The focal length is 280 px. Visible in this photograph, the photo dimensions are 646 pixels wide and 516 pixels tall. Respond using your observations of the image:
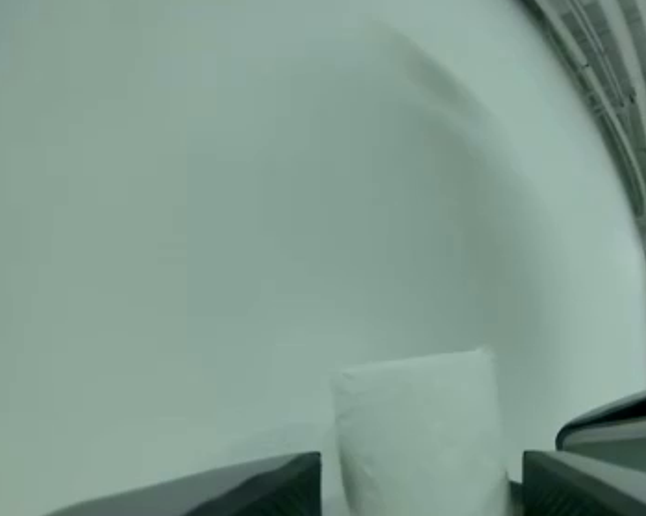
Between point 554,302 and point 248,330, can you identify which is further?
point 554,302

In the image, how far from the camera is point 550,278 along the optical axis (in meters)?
0.315

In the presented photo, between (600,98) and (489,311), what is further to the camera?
(600,98)

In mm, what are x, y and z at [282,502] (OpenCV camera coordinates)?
(-14, 56, 54)

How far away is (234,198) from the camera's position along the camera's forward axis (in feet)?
0.509

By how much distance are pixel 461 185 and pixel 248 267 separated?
0.718ft

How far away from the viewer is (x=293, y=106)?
0.193 m

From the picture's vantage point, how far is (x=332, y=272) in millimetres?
170

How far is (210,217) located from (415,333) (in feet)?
0.472

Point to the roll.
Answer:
(424, 489)

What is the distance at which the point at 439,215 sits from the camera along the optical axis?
0.232 metres

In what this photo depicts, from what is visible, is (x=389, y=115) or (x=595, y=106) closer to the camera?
(x=389, y=115)

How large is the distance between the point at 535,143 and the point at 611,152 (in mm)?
1966

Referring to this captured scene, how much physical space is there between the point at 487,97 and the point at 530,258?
0.253m

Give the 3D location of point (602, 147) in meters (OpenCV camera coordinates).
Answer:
(1.555, -0.797, 1.122)

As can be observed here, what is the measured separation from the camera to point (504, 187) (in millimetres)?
303

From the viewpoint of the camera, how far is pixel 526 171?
357 millimetres

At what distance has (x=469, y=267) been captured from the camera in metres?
0.231
